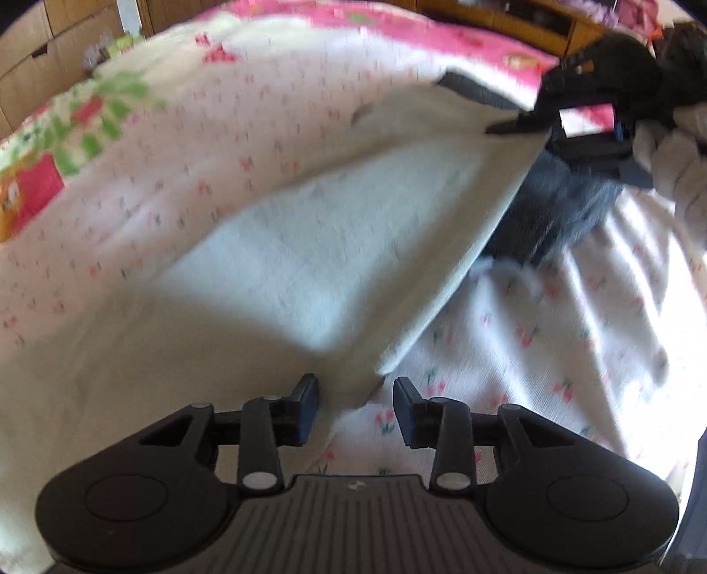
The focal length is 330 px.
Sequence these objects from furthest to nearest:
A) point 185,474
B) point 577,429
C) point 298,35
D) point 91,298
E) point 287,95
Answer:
point 298,35, point 287,95, point 91,298, point 577,429, point 185,474

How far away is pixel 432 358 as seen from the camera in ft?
0.583

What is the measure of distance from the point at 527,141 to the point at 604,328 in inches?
5.49

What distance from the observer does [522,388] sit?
161mm

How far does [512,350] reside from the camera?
178 millimetres

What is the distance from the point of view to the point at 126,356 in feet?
0.511

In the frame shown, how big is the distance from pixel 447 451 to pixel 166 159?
0.332m

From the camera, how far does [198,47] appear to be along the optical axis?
42.1 cm

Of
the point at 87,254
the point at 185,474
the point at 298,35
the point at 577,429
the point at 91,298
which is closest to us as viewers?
the point at 185,474

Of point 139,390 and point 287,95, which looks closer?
point 139,390

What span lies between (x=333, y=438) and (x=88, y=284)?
0.202 m

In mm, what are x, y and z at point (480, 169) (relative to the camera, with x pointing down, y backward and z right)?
(-88, -188, 80)

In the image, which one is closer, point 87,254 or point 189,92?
point 87,254

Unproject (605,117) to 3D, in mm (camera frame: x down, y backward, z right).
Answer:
(-298, -341, 394)

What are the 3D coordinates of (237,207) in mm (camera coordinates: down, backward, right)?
(-73, -225, -88)

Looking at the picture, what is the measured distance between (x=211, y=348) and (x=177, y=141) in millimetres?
259

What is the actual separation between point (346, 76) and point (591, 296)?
361mm

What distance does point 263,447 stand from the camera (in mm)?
71

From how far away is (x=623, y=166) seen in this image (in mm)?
160

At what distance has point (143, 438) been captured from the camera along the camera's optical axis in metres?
0.068

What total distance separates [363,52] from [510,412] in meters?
0.484

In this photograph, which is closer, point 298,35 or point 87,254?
point 87,254

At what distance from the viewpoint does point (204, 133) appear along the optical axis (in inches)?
11.25
